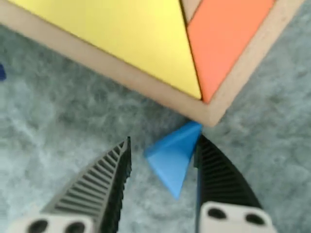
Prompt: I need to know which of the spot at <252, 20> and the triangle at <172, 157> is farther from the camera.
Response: the triangle at <172, 157>

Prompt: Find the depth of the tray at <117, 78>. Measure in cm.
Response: 9.6cm

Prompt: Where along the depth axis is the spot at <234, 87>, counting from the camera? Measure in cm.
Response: 9.8cm

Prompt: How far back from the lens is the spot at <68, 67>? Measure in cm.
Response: 10.2cm

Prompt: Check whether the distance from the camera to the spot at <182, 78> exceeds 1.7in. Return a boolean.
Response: true

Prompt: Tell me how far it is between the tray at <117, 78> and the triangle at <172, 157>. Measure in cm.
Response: 4.9cm

